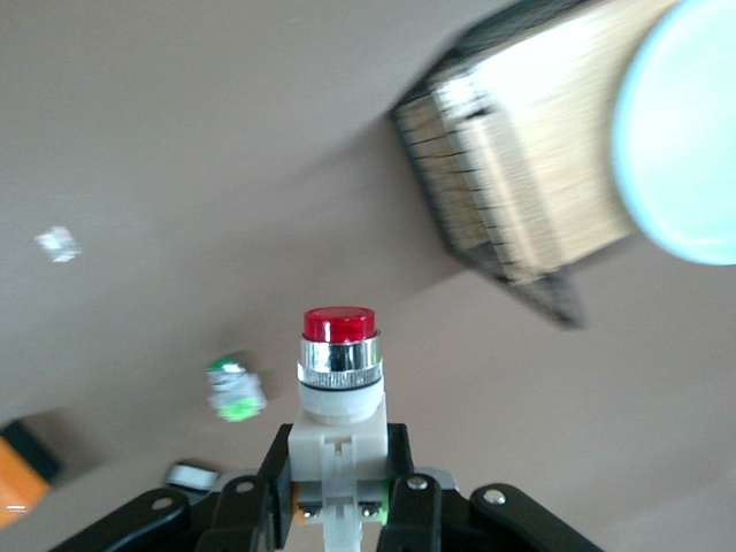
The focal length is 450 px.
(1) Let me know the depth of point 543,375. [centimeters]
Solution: ~52.0 centimeters
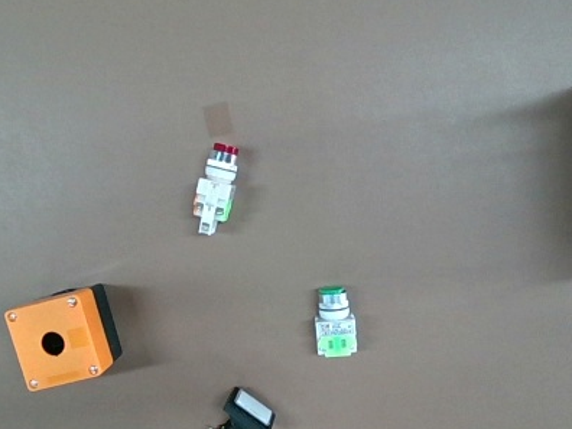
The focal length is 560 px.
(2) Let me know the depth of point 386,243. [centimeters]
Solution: ~54.1 centimeters
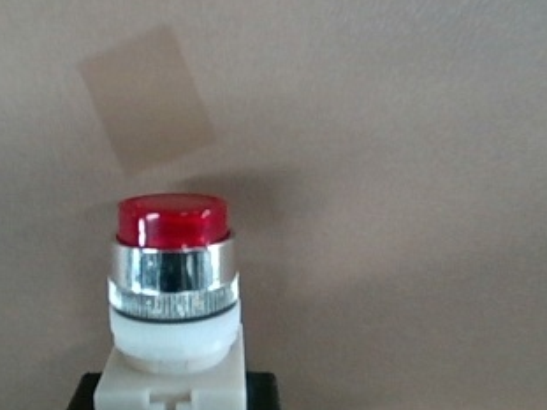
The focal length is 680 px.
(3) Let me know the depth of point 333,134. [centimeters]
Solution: ~16.0 centimeters
